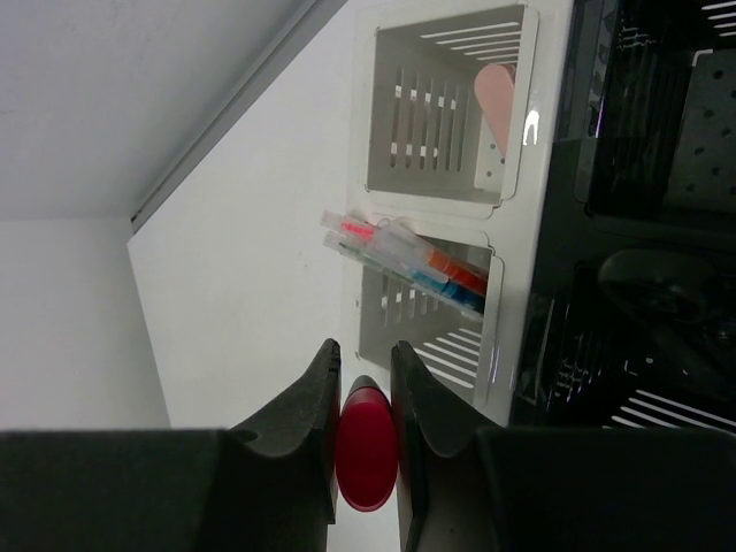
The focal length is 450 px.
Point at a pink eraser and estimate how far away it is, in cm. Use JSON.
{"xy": [495, 81], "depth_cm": 23.8}
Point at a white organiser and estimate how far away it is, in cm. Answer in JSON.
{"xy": [428, 167], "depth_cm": 26.0}
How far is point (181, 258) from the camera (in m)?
0.71
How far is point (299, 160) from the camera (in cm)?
46.7
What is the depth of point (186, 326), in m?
0.73
